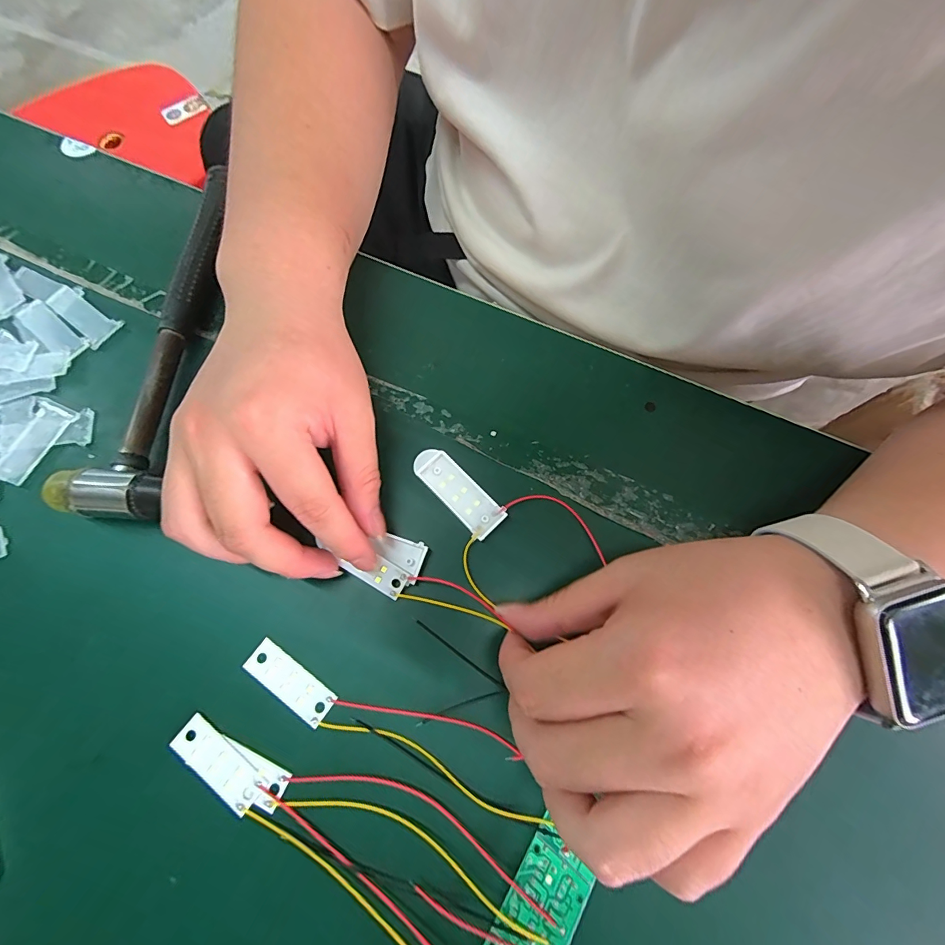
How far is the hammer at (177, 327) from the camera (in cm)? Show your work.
Opposite edges: (213, 167), (126, 520)
Actual size across the line of sight: about 21.4 cm
Size in the image = sqrt((213 - 126)^2 + (520 - 167)^2) = 364 px
Focal length: about 420 px
Depth = focal length * actual size / size in the image = 420 * 21.4 / 364 = 24.7 cm
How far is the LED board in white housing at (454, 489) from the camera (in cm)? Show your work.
Opposite edges: (419, 453), (495, 528)
Actual size across the line of sight: about 5.8 cm
Size in the image = sqrt((495 - 419)^2 + (528 - 453)^2) = 107 px
Depth = focal length * actual size / size in the image = 420 * 5.8 / 107 = 22.8 cm
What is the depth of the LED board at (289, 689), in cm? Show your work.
Opposite edges: (253, 651), (327, 714)
Actual size across the line of sight: about 4.5 cm
Size in the image = sqrt((327 - 253)^2 + (714 - 651)^2) = 97 px
Depth = focal length * actual size / size in the image = 420 * 4.5 / 97 = 19.5 cm
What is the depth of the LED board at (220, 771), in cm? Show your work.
Opposite edges: (183, 727), (256, 801)
Actual size across the line of sight: about 4.6 cm
Size in the image = sqrt((256 - 183)^2 + (801 - 727)^2) = 104 px
Depth = focal length * actual size / size in the image = 420 * 4.6 / 104 = 18.6 cm
